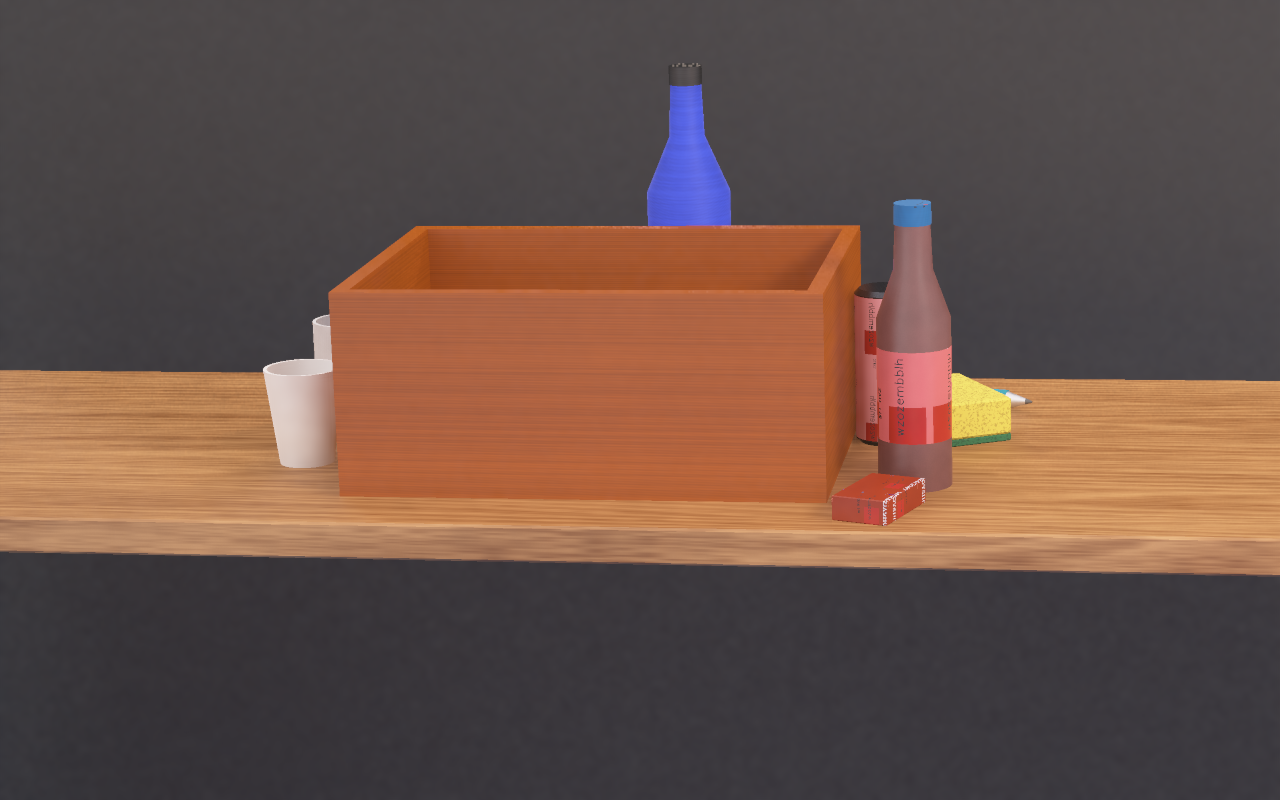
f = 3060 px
Ranking the point at column 25, row 589 and the cup at column 303, row 411 by distance from the camera, which comes out farther?
the point at column 25, row 589
quick q: the box at column 878, row 499 under 300 cm from the cam? Yes or no?
yes
Distance of the point at column 954, row 382 from the lens? A rough figure will do.
about 267 cm
Using depth, how far is the box at column 878, row 499 from the bottle at column 914, row 358? A rough figure will do.
about 13 cm
What's the range from the camera to the point at column 872, row 439? A rough figure will do.
about 261 cm
Depth to the bottle at column 914, row 358, please. A rough figure will do.
about 244 cm
How far into the scene is the point at column 464, row 359, counting from the camera? A rough figure will do.
about 246 cm
How far is it from the cup at column 303, row 411 over to the point at column 25, row 589? A rough figure will do.
about 87 cm
